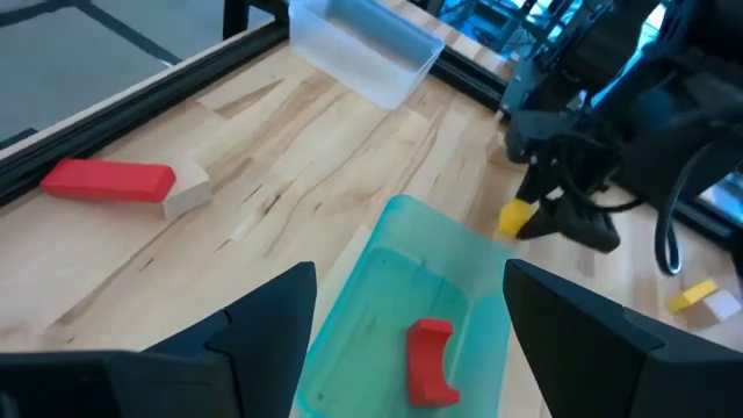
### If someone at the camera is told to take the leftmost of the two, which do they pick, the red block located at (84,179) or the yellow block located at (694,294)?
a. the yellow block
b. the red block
b. the red block

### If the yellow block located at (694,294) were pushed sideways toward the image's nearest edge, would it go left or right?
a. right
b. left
a. right

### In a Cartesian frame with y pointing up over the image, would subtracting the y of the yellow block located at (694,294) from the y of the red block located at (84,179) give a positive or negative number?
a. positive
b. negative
a. positive

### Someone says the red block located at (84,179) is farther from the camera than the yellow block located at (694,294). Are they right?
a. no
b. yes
a. no

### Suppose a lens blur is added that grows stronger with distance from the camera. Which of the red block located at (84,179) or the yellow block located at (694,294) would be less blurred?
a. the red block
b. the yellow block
a. the red block

